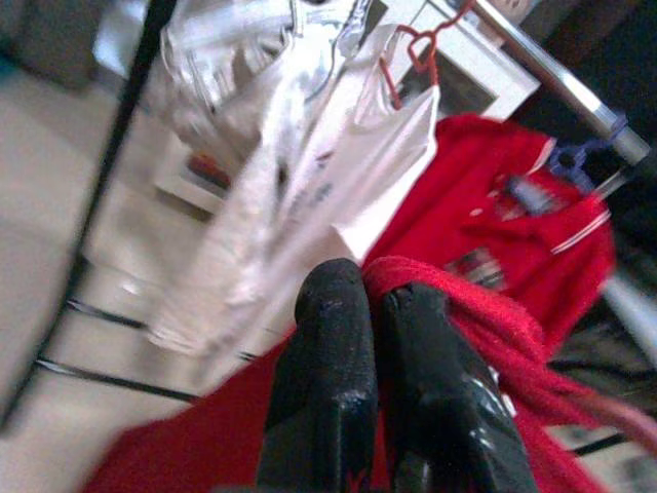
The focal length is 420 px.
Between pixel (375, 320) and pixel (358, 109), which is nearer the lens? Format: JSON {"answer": "pixel (375, 320)"}
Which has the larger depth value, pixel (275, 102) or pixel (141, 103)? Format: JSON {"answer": "pixel (141, 103)"}
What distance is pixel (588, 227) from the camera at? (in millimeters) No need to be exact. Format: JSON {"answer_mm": 646}
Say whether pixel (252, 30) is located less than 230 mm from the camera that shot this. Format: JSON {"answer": false}
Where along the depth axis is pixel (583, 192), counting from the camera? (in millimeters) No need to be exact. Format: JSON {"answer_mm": 658}
